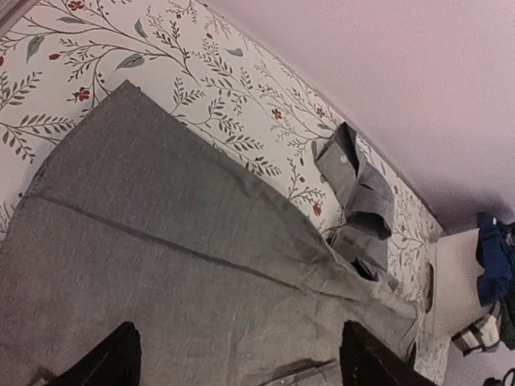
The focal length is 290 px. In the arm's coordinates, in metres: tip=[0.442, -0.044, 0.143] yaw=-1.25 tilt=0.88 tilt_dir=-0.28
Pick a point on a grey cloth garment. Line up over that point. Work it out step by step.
Grey cloth garment: pixel (140, 226)
Spot straight below the gripper: (135, 293)
Error right in the picture ≈ 0.002 m
Error up in the picture ≈ 0.054 m
Picture right, in the arm's axes = (cos(yaw), sin(yaw)) = (cos(-1.25), sin(-1.25)) = (0.315, -0.949)
Picture up, in the arm's axes = (-sin(yaw), cos(yaw)) = (0.949, 0.315)
Move = error right · picture right + error up · picture up = 0.002 · (0.315, -0.949) + 0.054 · (0.949, 0.315) = (0.052, 0.015) m
New position = tip + move = (0.442, -0.044) + (0.052, 0.015) = (0.494, -0.029) m
Length of the move = √(0.052² + 0.015²) = 0.054 m
Already lined up (within 0.02 m)? 0.054 ≥ 0.02, so no
